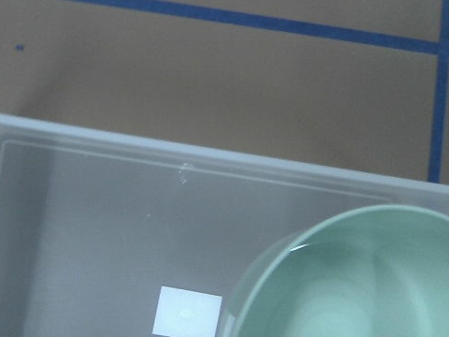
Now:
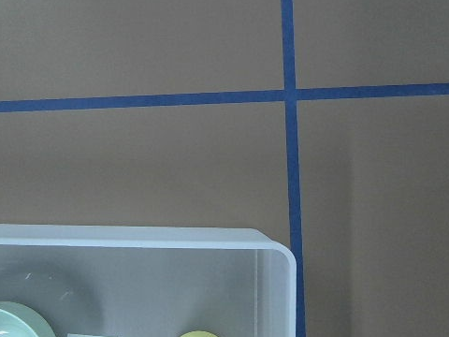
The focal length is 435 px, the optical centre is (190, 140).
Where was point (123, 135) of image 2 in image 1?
[257, 60]
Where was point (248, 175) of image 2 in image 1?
[389, 130]
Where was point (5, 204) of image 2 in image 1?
[99, 121]
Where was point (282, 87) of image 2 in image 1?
[437, 40]
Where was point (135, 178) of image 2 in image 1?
[264, 113]
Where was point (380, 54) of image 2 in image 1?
out of view
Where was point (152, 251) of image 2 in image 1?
[273, 202]
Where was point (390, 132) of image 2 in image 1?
out of view
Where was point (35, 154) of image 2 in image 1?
[146, 66]
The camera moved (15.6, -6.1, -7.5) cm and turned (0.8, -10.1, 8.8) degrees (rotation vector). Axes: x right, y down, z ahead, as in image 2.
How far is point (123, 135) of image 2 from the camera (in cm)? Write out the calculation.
Same point in image 1: (257, 60)
Lens distortion: small
Without the rotation = (257, 60) rotated by (-0.8, 10.1, -8.8) degrees = (325, 47)
Shift in x = 325 - 123 = 202 px
Pixels from centre = 325 - 190 = 135 px
Depth = (focal length · move right - pixels from centre · move ahead) / shift = (435 · 15.6 - 135 · (-7.5)) / 202 = (6786 - (-1012.5)) / 202 = 7798.5 / 202 = 38.6 cm
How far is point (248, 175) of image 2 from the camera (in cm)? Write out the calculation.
Same point in image 1: (389, 130)
Lens distortion: small
Without the rotation = (389, 130) rotated by (-0.8, 10.1, -8.8) degrees = (486, 96)
Shift in x = 486 - 248 = 238 px
Pixels from centre = 486 - 190 = 296 px
Depth = (focal length · move right - pixels from centre · move ahead) / shift = (435 · 15.6 - 296 · (-7.5)) / 238 = (6786 - (-2220)) / 238 = 9006 / 238 = 37.8 cm
